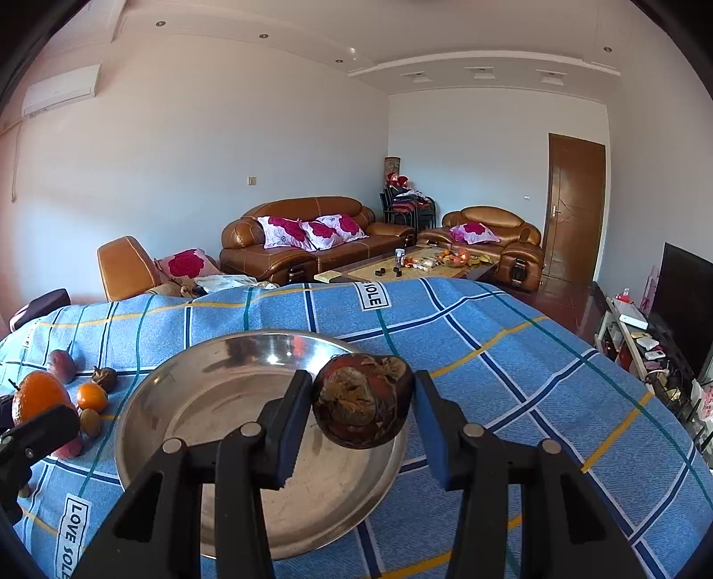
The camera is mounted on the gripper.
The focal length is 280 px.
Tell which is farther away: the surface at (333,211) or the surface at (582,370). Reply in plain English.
I think the surface at (333,211).
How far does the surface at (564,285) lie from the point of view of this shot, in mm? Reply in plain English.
Roughly 2995 mm from the viewpoint.
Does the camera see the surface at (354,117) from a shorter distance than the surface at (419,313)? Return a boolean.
False
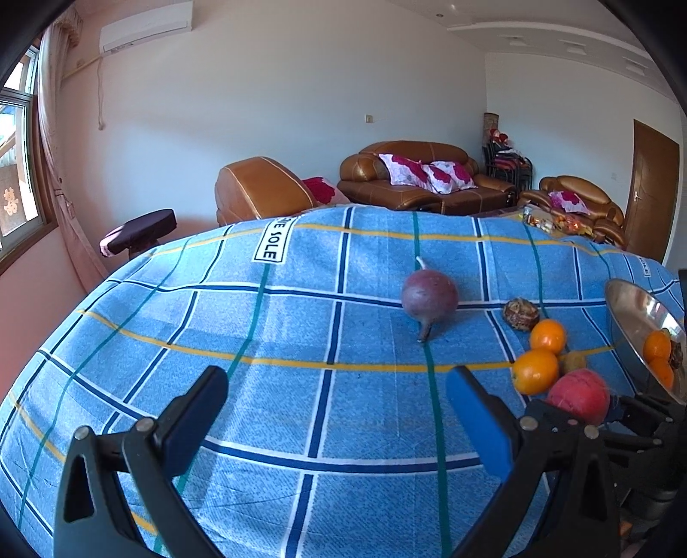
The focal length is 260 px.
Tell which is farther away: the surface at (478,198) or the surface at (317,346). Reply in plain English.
I think the surface at (478,198).
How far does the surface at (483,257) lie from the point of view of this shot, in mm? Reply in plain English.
Roughly 262 mm from the viewpoint.
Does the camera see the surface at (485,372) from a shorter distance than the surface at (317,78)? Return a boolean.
True
